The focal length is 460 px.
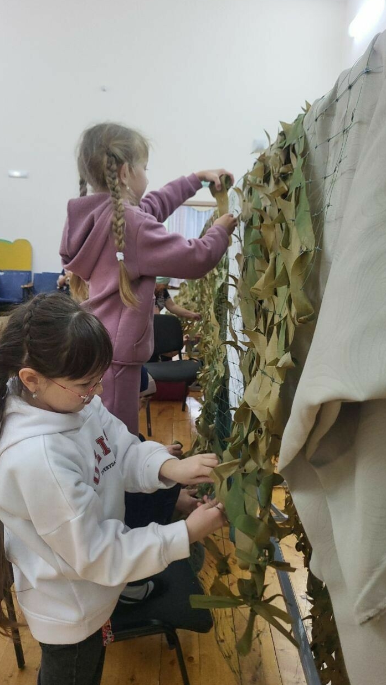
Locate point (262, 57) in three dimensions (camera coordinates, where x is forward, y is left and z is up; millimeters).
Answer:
(4532, -690, 2821)

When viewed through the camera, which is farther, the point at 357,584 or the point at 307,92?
the point at 307,92

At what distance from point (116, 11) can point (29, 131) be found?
1.44 metres

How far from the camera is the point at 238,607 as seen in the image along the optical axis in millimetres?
568

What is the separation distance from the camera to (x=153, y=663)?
4.03 feet

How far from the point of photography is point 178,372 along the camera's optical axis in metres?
2.79

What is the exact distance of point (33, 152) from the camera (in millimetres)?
4772

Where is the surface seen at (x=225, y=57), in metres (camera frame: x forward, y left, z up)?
(4.54, -0.32, 2.83)

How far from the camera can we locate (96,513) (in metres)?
0.73

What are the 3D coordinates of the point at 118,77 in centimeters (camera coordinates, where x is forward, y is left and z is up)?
(458, 75, 265)

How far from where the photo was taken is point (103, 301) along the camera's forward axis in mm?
1148

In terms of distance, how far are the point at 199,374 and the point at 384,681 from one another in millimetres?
1281

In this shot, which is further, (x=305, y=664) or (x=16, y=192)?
(x=16, y=192)

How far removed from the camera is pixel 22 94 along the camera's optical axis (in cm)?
466

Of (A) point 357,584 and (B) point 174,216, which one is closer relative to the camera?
(A) point 357,584

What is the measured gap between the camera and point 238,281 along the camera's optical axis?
806mm

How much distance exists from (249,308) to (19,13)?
17.4 ft

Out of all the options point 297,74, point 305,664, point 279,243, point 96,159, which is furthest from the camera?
point 297,74

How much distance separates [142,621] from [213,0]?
207 inches

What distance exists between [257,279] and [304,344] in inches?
7.9

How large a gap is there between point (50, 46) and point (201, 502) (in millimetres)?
5117

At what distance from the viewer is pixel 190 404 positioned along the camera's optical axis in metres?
3.33

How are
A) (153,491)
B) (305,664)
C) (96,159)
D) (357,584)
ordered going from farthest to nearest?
1. (96,159)
2. (153,491)
3. (305,664)
4. (357,584)
